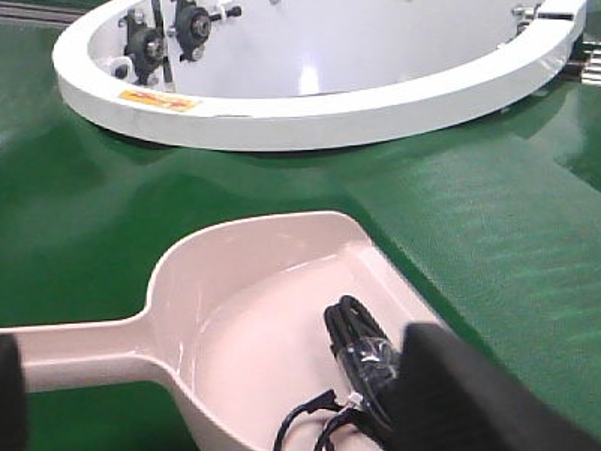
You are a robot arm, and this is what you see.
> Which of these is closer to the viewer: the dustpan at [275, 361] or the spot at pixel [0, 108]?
The dustpan at [275, 361]
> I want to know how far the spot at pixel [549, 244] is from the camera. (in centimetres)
49.8 centimetres
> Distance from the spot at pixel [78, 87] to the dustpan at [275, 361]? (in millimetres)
403 millimetres
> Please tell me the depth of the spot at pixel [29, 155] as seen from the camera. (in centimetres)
66.3 centimetres
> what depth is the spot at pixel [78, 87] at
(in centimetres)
69.2 centimetres
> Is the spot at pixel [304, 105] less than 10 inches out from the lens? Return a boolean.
False
